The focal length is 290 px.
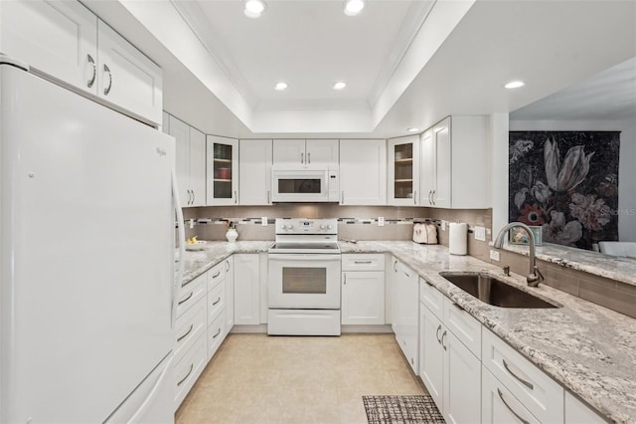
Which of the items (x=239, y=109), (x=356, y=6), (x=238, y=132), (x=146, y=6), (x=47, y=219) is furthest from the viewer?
(x=238, y=132)

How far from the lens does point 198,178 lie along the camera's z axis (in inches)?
118

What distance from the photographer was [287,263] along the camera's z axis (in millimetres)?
3020

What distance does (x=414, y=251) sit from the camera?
2.93m

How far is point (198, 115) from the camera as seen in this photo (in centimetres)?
253

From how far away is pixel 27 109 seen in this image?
67 centimetres

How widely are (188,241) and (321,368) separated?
1905 millimetres

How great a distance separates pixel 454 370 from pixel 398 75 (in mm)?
1893

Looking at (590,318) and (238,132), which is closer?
(590,318)

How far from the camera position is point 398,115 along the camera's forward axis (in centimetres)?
250

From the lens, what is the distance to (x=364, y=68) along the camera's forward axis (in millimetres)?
2340

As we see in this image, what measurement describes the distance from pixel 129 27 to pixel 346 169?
2524mm

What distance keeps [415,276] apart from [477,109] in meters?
1.41

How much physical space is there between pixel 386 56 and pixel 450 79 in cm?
60

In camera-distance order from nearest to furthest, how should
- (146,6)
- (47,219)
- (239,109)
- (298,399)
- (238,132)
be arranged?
(47,219) < (146,6) < (298,399) < (239,109) < (238,132)

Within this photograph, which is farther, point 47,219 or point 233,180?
point 233,180

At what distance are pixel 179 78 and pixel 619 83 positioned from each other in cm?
346

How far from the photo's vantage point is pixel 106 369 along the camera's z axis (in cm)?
90

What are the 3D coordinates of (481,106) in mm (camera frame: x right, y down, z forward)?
(1252, -811, 2248)

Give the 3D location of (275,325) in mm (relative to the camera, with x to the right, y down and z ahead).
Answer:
(-433, 1167, 3010)

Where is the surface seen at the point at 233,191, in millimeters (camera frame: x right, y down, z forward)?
(-999, -239, 3449)

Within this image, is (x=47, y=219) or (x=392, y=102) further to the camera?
(x=392, y=102)

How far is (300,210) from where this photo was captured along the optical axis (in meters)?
3.71
